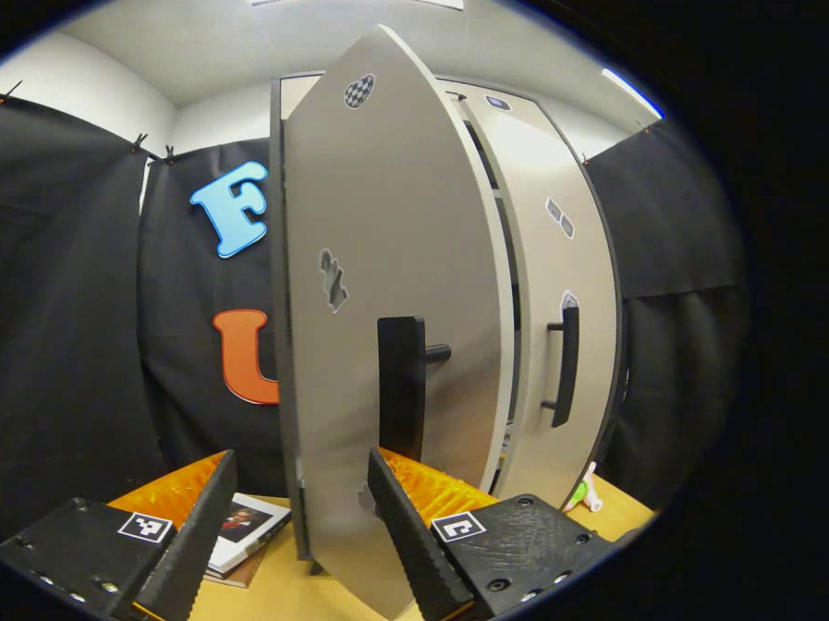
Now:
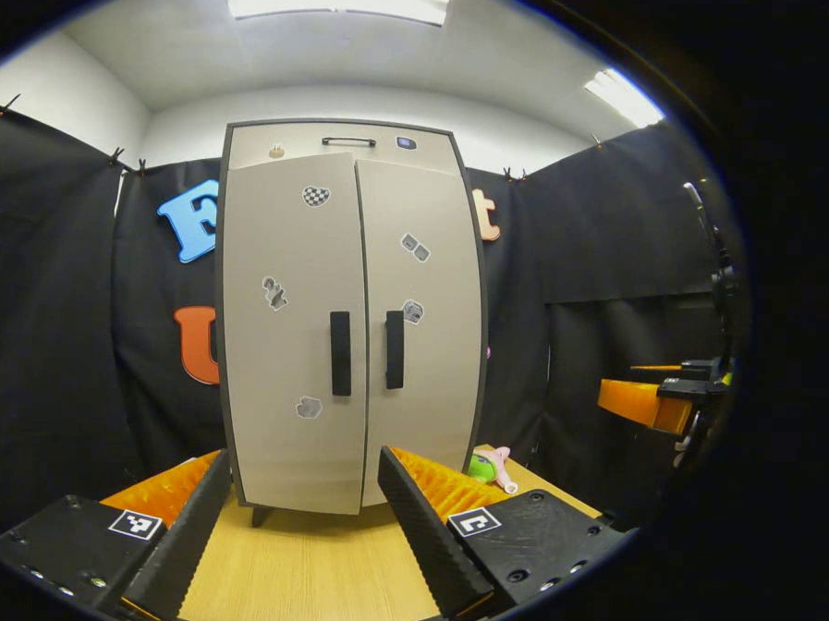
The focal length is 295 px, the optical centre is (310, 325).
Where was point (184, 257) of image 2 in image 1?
[224, 251]
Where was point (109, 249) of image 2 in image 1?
[134, 244]
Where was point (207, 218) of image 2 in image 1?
[250, 205]
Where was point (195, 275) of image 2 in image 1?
[238, 272]
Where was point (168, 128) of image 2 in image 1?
[196, 120]
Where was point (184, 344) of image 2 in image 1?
[226, 355]
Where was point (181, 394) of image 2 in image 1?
[223, 414]
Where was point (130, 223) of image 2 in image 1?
[158, 214]
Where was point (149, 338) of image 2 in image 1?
[184, 349]
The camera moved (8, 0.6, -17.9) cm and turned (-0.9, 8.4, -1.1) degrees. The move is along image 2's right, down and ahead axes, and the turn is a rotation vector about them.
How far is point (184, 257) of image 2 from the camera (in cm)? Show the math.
Match in image 1: (224, 251)
Lens distortion: too large to triangulate
Depth: about 96.0 cm
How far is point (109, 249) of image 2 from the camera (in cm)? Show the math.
Match in image 1: (134, 244)
Lens distortion: too large to triangulate
Depth: about 84.0 cm
